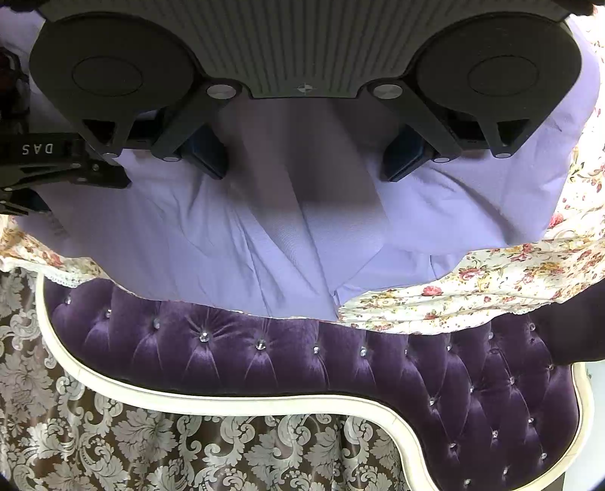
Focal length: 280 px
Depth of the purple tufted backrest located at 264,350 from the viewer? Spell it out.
forty-two centimetres
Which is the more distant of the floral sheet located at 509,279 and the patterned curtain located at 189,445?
the patterned curtain
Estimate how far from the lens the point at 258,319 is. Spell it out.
forty-four centimetres
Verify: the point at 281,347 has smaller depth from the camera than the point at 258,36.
no
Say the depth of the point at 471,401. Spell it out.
forty-two centimetres
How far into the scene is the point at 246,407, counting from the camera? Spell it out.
forty centimetres
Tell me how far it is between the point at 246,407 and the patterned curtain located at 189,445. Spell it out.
thirteen centimetres
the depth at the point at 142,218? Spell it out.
seventeen centimetres
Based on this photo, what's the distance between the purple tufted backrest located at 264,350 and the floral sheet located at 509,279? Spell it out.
thirty-seven centimetres
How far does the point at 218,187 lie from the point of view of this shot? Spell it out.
fourteen centimetres
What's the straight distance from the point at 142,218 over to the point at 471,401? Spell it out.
sixty-one centimetres
